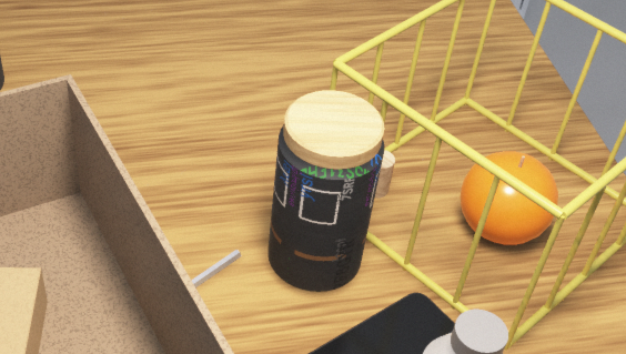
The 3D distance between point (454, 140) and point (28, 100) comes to thirty centimetres.
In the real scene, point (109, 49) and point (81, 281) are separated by twenty-nine centimetres, point to point.
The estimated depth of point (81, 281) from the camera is sixty-seven centimetres.
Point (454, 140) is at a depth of sixty-one centimetres.
